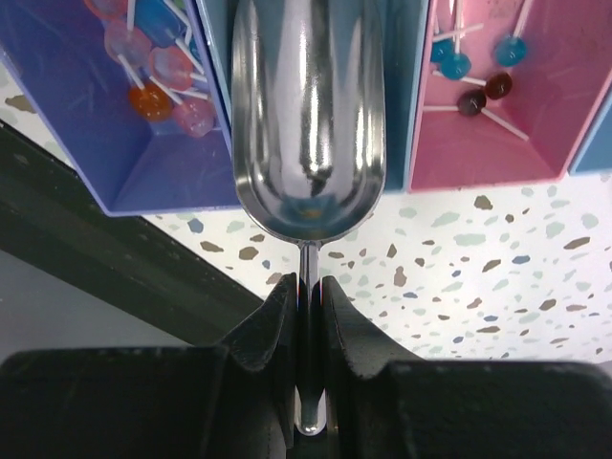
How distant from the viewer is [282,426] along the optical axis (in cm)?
6.3

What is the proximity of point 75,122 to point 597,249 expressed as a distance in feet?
1.294

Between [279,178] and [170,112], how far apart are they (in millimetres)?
123

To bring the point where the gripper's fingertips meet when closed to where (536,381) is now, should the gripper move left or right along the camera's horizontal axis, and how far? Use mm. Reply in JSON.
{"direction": "right", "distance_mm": 21}

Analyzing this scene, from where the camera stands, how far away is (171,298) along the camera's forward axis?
1.152 ft

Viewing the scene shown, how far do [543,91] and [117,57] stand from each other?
212mm

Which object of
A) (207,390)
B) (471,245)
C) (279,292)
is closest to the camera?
(207,390)

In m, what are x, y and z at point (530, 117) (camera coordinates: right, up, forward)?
(0.111, 0.061, 0.191)

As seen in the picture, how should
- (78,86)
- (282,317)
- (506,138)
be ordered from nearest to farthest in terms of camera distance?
(282,317)
(78,86)
(506,138)

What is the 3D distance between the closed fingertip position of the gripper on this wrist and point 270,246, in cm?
16.5

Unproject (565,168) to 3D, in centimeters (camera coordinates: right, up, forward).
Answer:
(11.5, 3.1, 17.0)

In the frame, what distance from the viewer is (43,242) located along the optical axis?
290 mm

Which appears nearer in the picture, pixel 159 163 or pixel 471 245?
pixel 159 163

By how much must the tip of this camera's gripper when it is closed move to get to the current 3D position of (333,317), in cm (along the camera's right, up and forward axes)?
(0.6, -0.3, -5.3)

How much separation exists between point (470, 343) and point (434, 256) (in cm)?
18.5

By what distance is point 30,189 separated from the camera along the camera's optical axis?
0.256m

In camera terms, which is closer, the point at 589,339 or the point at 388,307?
the point at 388,307

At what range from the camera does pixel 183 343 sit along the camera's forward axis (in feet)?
1.344

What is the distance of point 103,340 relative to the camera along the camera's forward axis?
0.403 metres

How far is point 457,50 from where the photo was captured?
191mm

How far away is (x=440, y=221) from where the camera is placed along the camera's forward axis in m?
0.295

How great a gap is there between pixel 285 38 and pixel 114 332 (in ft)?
1.248

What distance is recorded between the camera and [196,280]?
336 millimetres

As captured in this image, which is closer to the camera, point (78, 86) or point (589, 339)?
point (78, 86)

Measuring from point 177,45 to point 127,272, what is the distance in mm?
206

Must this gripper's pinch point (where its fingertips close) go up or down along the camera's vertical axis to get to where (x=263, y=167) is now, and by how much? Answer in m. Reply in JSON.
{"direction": "up", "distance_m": 0.040}

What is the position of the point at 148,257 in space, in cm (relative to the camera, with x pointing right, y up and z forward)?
(-13.7, -1.8, 31.0)
